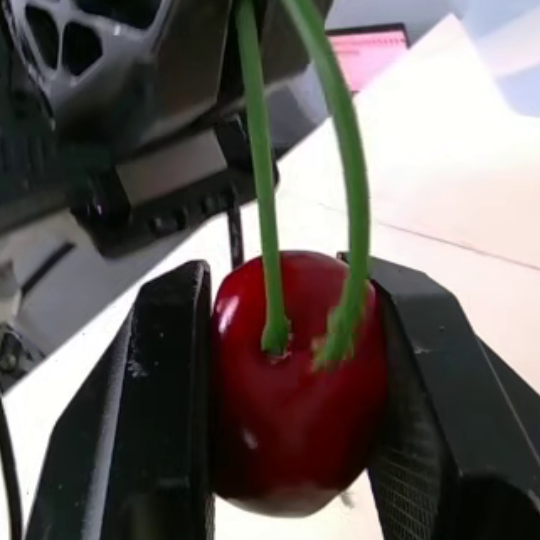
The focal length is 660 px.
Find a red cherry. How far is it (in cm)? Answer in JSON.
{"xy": [293, 431], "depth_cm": 6.9}
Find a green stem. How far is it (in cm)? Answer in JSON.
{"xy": [275, 335], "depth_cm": 7.0}
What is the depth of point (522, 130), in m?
0.508
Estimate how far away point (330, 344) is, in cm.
7.0
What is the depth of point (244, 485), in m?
0.071
